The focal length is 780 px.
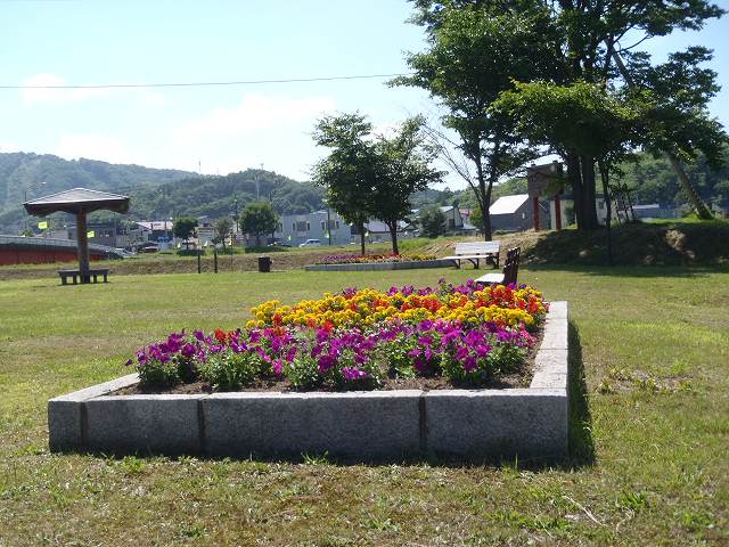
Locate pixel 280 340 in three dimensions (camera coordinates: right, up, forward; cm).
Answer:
(-67, -53, 618)

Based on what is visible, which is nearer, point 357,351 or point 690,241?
point 357,351

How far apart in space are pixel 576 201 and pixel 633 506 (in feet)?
92.1

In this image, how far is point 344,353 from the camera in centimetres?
534

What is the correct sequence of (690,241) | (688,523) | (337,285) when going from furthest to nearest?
(690,241), (337,285), (688,523)

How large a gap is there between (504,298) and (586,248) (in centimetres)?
2012

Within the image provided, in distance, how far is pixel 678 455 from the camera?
4.43 m

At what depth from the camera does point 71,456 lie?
16.5 ft

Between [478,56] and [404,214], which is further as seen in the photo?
[404,214]

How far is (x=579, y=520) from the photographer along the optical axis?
3615 millimetres

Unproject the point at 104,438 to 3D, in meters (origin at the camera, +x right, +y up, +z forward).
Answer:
(-1.72, -1.09, 5.14)

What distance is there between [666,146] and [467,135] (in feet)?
27.1

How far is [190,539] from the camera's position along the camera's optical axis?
3607mm

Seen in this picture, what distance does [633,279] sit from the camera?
59.0 feet

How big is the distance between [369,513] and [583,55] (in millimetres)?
26544

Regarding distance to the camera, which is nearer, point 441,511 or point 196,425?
point 441,511

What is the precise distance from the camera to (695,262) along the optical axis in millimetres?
23453

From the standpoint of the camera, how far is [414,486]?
13.6 ft

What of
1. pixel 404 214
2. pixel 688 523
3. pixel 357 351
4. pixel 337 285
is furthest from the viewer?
pixel 404 214

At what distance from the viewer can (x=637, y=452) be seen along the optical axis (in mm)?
4520

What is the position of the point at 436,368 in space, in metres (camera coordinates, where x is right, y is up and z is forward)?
(0.51, -0.67, 5.45)

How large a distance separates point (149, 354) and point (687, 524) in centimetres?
376

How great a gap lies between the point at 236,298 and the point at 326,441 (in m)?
12.3
